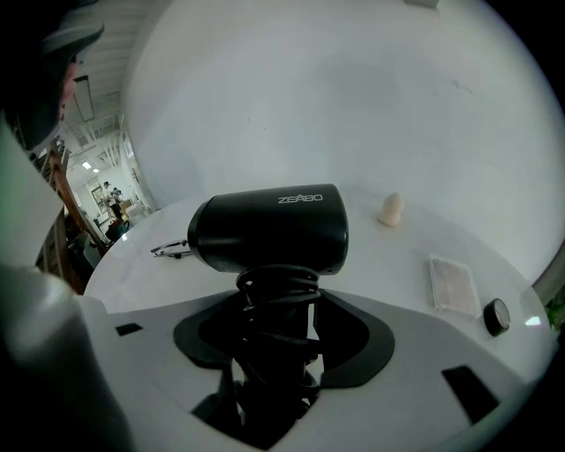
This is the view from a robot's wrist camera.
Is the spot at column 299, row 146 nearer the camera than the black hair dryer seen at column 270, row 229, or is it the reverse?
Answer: Pretty sure it's the black hair dryer seen at column 270, row 229.
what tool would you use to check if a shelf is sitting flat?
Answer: a spirit level
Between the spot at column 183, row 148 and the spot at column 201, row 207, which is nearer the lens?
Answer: The spot at column 201, row 207, it seems.
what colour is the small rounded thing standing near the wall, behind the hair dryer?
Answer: pale beige
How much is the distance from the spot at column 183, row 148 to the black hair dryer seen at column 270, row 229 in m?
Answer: Approximately 0.869 m.
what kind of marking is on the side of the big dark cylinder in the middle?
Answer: pale brand-style lettering
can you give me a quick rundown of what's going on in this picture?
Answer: a gripper is over a white table, with a dark hair dryer right in front of it and its cord wound around the handle. a few small things are spread around it, including a clear flat item and a little round one on the right. there's a plain white wall behind, and a room with people far off on the left.
